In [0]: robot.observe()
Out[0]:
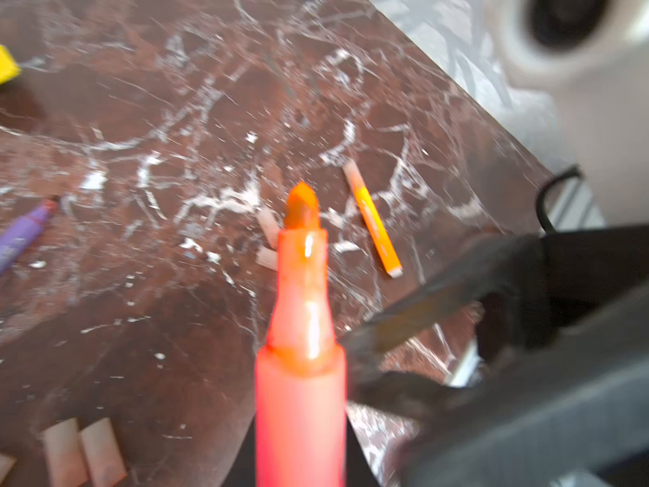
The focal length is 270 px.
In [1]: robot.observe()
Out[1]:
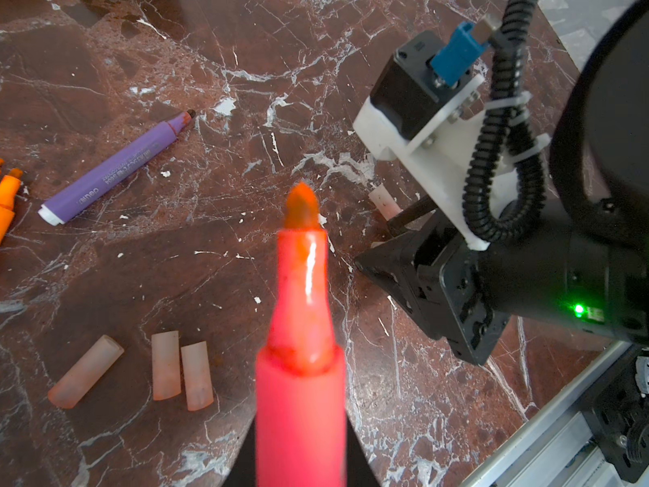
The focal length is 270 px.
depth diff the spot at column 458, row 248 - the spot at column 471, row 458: -0.09 metres
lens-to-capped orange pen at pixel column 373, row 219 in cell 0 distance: 0.30 metres
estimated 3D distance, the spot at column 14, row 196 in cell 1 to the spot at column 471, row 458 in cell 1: 0.37 metres
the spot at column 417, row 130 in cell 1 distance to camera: 0.13 metres
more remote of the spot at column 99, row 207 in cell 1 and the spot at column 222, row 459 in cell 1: the spot at column 99, row 207 in cell 1
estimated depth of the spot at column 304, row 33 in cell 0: 0.42 metres
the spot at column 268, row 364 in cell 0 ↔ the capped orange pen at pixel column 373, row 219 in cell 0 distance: 0.25 metres
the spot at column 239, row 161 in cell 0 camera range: 0.29 metres
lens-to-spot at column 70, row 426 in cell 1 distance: 0.15 metres
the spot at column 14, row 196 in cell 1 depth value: 0.16 metres
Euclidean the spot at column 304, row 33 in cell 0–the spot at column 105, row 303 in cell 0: 0.44 metres
